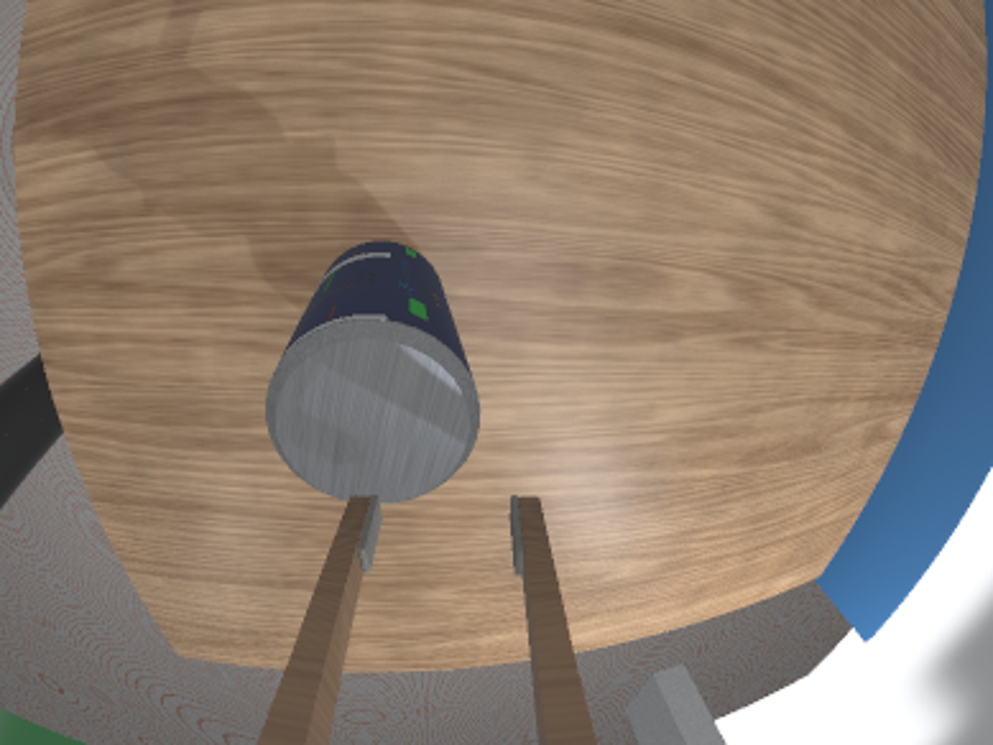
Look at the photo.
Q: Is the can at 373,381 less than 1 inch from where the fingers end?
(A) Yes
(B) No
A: (B)
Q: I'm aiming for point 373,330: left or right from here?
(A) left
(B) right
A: (A)
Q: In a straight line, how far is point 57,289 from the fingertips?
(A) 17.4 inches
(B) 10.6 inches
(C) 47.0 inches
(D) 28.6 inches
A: (B)
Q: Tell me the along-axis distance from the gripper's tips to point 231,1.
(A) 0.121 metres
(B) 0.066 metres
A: (A)
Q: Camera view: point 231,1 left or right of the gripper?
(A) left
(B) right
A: (A)
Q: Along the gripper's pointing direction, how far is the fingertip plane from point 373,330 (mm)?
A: 19 millimetres
